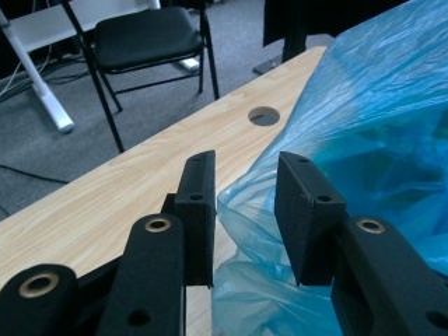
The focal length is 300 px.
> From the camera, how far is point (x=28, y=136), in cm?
142.0 cm.
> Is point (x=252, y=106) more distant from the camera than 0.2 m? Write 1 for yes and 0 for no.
1
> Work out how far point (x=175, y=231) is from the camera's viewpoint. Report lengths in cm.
6.9 cm.
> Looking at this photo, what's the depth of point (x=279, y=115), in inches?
19.0 in.
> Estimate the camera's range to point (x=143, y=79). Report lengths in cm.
166.0 cm.
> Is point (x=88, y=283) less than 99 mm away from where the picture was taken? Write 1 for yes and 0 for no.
1
